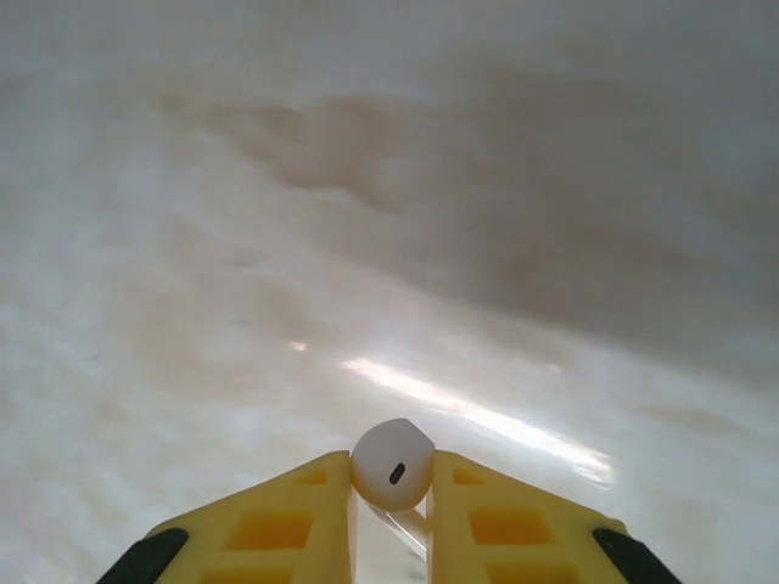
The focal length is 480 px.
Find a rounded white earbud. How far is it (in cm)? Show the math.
Location: (392, 465)
Endpoints: (393, 419), (393, 512)
Apparent span = 512 − 419 = 93 px
True span ≈ 1.6 cm
Depth = focal length × true span ÷ apparent span = 480 × 1.6 ÷ 93 = 8.3 cm
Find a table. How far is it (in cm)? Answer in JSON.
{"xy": [364, 184], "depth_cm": 12.7}
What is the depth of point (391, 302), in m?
0.13
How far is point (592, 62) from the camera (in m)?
0.10
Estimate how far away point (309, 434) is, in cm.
15.7
